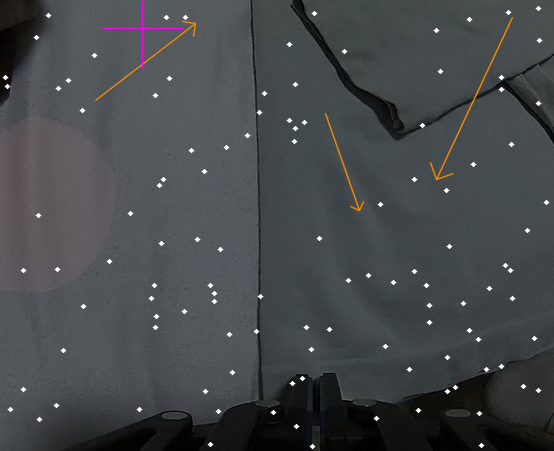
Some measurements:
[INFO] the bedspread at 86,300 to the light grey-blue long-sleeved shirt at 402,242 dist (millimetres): 148
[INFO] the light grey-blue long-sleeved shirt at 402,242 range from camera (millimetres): 209
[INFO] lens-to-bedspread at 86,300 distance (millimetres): 153
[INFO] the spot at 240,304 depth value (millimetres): 174
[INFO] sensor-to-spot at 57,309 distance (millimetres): 148
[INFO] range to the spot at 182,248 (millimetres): 172
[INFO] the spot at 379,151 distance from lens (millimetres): 218
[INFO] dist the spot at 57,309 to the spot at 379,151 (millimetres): 168
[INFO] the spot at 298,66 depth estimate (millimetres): 213
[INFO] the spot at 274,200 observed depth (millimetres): 191
